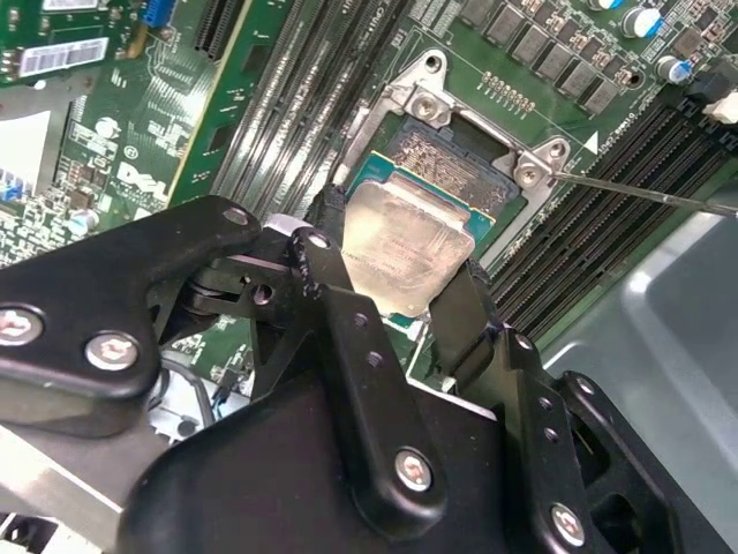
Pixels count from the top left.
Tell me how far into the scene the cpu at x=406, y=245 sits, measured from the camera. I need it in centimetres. Approx. 14.5 cm.
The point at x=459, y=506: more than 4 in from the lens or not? No.
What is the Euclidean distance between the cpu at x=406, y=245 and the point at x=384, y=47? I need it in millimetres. Approx. 67 mm.
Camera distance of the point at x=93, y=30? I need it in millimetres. Approx. 122 mm.
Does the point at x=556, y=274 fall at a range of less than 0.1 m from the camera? No.
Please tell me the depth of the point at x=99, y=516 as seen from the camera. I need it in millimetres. Approx. 54 mm.
